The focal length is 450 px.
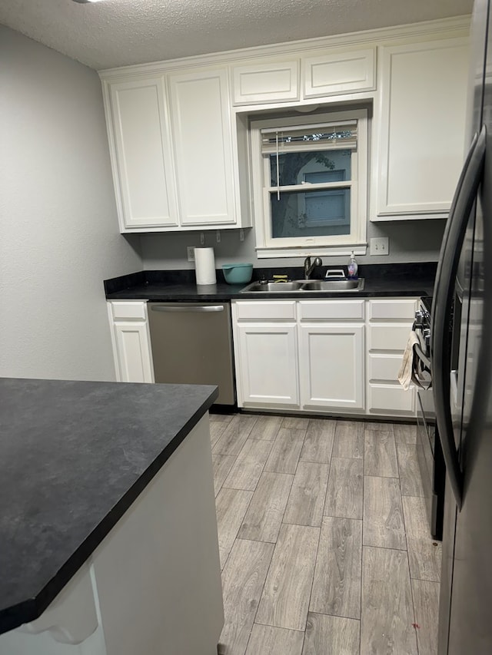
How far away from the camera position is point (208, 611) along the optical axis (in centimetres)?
127

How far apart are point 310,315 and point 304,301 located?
0.33ft

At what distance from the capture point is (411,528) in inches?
76.2

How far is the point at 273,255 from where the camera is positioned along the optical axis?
3.43 meters

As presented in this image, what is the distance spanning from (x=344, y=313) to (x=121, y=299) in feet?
5.07

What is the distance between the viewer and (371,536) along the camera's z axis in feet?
6.24

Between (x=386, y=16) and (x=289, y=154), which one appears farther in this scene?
(x=289, y=154)

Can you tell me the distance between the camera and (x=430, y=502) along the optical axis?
1871 millimetres

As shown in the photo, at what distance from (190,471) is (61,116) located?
2.51 m

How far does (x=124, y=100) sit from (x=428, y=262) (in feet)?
7.92

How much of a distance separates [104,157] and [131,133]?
0.25m

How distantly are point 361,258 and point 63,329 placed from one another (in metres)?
2.10

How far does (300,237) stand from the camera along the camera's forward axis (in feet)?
11.1

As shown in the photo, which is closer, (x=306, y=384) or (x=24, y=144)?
(x=24, y=144)

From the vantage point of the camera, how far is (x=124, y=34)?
8.29 feet

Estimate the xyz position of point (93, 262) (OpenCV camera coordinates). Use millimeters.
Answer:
(-1040, -446, 3051)

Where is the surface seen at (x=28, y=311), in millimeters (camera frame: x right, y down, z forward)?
(-1205, -89, 2475)

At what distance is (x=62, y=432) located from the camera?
104 cm

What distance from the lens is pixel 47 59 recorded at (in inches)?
103

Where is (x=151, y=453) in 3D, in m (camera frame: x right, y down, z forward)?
(-0.20, 0.26, 0.92)
